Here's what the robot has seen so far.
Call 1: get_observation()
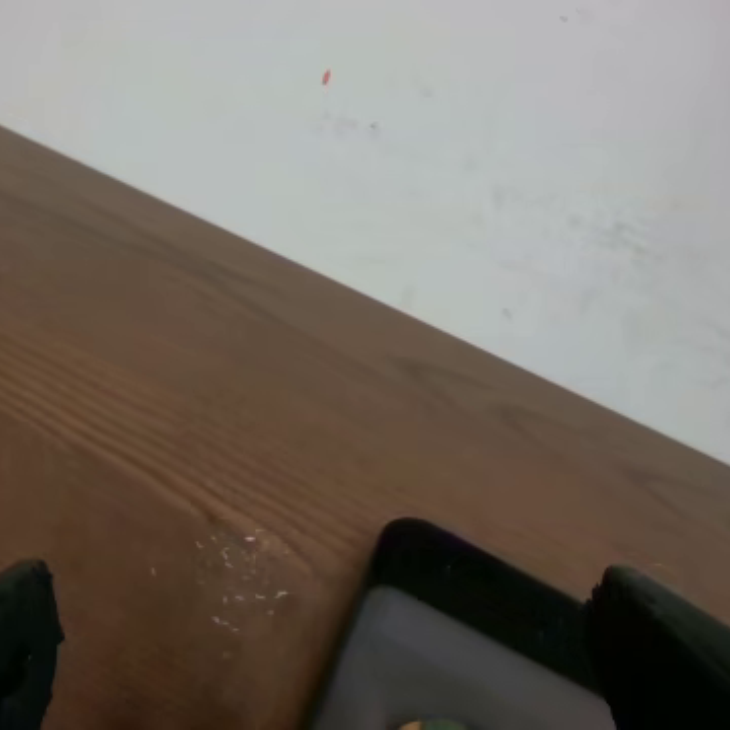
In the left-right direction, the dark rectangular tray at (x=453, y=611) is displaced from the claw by six centimetres to the right.
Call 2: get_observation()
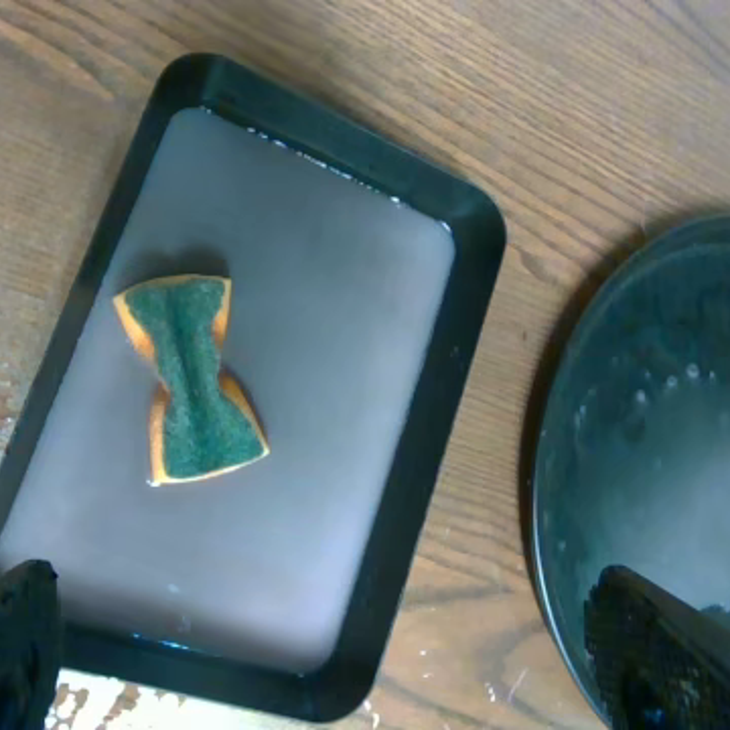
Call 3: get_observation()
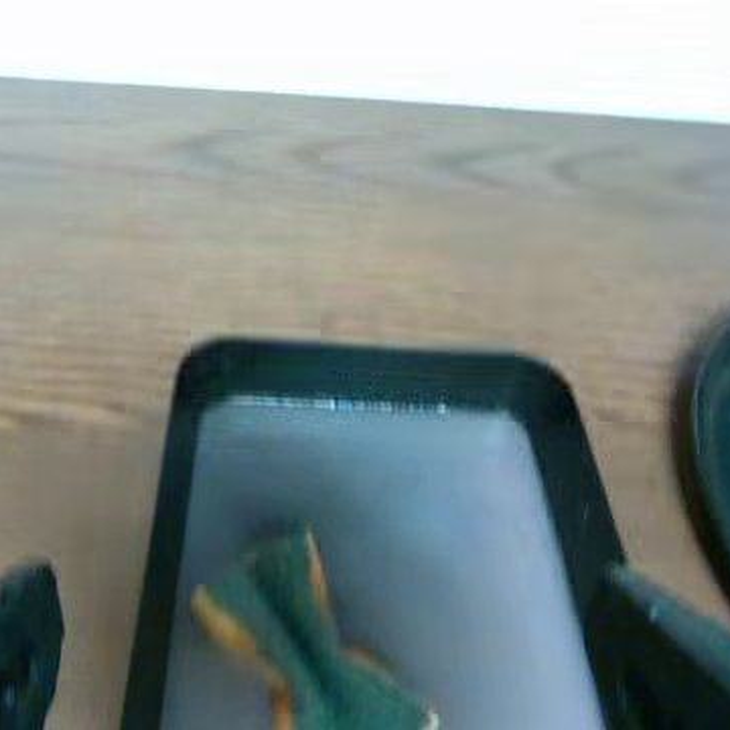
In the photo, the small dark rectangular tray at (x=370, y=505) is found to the right of the gripper.
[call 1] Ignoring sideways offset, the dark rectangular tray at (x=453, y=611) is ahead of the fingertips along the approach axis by seventeen centimetres.
